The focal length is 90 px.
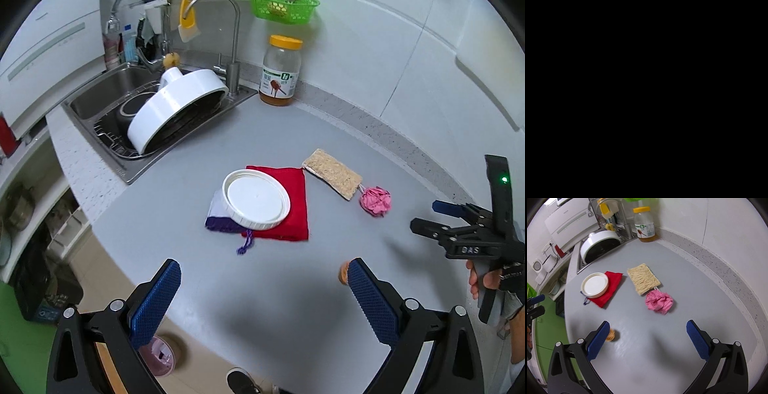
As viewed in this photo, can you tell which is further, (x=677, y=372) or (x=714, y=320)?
(x=714, y=320)

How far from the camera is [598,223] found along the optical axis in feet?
2.378

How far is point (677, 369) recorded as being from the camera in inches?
5.67

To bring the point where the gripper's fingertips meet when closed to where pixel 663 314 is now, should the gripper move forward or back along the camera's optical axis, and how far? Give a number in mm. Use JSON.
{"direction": "forward", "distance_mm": 84}

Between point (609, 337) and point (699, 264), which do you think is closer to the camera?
point (609, 337)

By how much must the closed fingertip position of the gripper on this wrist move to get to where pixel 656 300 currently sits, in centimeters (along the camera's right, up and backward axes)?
(1.9, 2.6, -7.6)

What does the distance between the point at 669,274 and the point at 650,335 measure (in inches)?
7.18

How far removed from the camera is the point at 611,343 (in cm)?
19.3

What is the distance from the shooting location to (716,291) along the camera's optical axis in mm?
218

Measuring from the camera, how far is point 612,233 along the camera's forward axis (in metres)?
0.340

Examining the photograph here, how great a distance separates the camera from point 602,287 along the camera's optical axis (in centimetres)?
26.0

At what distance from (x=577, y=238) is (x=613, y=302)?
1085 mm

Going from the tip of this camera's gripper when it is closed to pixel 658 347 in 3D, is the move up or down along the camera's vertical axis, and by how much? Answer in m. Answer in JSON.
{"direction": "down", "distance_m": 0.075}

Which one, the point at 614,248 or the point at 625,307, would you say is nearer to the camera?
the point at 625,307

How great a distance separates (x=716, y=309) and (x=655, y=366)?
0.674 feet

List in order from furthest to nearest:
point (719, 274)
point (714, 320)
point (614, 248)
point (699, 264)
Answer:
1. point (614, 248)
2. point (699, 264)
3. point (719, 274)
4. point (714, 320)

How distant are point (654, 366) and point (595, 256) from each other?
0.523m

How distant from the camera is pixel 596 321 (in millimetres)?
226

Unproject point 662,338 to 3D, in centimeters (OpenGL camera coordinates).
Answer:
(3.4, -9.3, -18.7)

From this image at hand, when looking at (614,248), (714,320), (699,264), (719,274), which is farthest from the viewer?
(614,248)

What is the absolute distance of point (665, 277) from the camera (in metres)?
0.266

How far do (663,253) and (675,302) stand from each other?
8.07 inches

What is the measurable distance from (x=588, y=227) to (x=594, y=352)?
46.89 inches

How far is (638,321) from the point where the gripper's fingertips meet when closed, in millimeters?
91

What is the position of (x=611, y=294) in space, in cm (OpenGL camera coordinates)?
(-10.6, 0.5, -25.7)

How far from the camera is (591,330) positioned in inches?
8.46

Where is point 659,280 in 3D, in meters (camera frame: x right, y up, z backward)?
(0.034, 0.045, -0.265)
